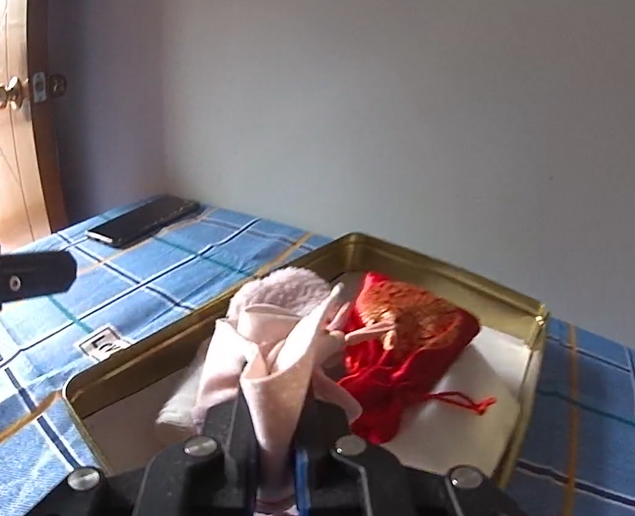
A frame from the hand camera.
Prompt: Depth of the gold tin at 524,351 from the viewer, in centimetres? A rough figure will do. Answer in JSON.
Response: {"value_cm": 27}

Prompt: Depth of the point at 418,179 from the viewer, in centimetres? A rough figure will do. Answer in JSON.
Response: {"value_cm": 37}

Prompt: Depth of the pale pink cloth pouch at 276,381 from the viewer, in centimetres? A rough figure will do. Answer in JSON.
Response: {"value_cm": 9}

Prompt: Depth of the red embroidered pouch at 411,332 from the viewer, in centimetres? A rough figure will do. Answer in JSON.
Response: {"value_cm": 19}

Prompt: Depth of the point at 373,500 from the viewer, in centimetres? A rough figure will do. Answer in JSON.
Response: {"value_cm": 6}

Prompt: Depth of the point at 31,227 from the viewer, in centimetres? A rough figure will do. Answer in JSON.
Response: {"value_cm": 62}

